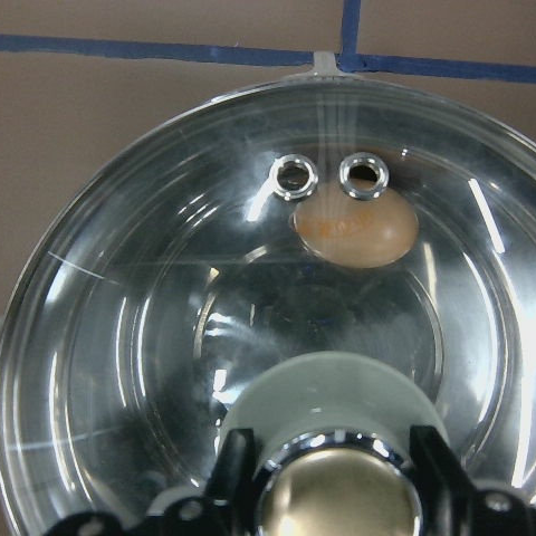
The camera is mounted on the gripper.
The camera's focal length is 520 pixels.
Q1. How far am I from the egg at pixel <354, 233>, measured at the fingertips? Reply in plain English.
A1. Distance from the fingertips to the egg at pixel <354, 233>: 106 millimetres.

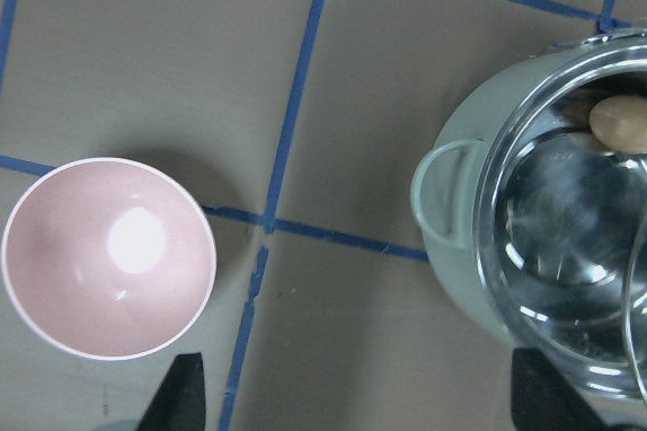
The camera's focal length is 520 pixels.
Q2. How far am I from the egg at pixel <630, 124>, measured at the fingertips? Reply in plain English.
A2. Distance from the fingertips to the egg at pixel <630, 124>: 338 millimetres.

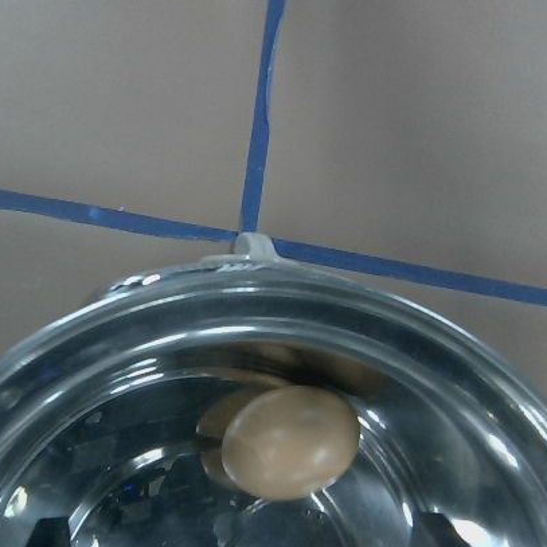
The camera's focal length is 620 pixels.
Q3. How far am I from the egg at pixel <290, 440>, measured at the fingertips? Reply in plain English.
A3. Distance from the fingertips to the egg at pixel <290, 440>: 75 millimetres.

